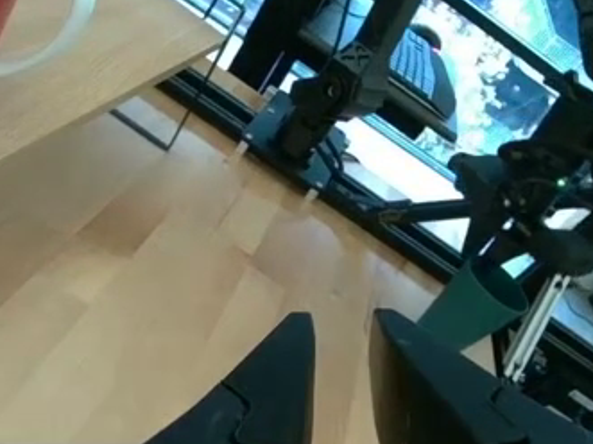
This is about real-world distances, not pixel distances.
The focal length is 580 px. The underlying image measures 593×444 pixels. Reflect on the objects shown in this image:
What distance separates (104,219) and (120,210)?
0.076ft

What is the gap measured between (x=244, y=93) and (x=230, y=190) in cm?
24.5

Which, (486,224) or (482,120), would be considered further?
(482,120)

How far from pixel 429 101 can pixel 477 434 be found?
1.09 m

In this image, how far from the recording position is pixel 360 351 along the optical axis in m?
0.57

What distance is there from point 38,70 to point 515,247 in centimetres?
46.6

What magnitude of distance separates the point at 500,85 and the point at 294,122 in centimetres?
267.8

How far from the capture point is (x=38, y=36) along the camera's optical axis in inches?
15.04

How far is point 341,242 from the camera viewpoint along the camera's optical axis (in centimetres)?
70.8

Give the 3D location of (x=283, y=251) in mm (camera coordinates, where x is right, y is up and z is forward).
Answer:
(-14, -32, 629)

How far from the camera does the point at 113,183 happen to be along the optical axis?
21.73 inches

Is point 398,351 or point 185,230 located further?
point 185,230

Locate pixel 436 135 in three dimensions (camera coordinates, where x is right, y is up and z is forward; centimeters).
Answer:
(27.1, 16.8, 114.2)

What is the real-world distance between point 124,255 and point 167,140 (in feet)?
0.68

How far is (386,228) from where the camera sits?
767 mm

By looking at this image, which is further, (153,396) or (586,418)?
(586,418)

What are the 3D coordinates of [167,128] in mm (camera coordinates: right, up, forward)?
(-151, 110, 679)

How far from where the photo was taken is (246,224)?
2.046 ft

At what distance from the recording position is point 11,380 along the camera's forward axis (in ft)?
1.17

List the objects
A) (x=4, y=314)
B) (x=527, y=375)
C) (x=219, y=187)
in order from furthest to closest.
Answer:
(x=527, y=375) → (x=219, y=187) → (x=4, y=314)

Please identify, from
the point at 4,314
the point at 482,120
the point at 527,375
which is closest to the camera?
the point at 4,314

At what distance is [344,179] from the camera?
78.3 cm

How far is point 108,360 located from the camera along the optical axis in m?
0.41
